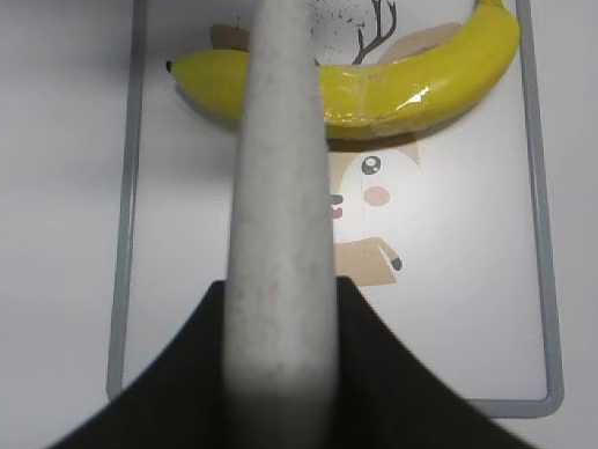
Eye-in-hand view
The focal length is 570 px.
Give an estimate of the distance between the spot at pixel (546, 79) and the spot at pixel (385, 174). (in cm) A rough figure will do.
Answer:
About 10 centimeters
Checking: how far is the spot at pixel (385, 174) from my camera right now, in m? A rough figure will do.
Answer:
About 0.29 meters
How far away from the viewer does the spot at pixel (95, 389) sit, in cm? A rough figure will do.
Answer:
About 29 centimeters
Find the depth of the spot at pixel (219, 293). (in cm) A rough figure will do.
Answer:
About 11 centimeters
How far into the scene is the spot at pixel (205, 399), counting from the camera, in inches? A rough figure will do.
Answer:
About 3 inches
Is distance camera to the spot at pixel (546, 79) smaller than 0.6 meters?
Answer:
Yes
